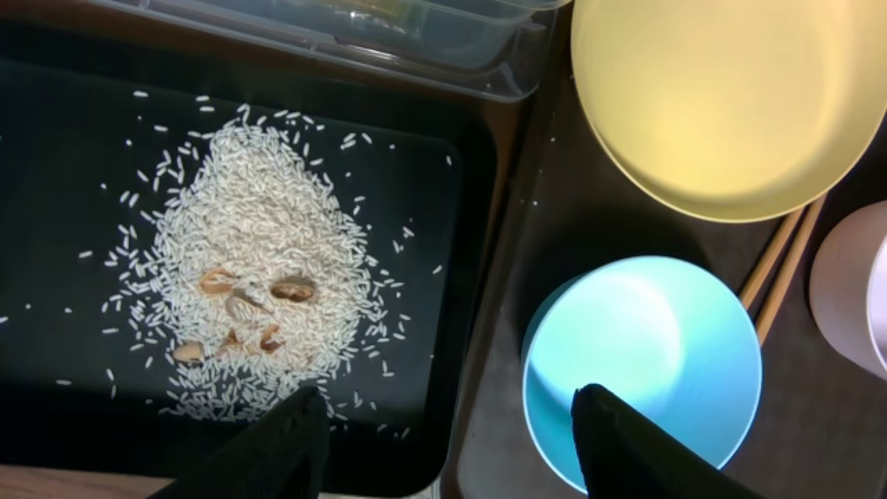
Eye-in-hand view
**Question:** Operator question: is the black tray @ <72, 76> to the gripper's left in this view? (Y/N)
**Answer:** Y.

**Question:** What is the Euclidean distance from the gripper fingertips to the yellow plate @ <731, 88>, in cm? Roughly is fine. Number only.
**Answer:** 26

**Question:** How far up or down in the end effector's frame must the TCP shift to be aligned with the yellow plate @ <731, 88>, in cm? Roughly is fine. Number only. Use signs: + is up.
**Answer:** 4

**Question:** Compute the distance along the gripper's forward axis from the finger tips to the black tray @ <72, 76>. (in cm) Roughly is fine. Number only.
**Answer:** 16

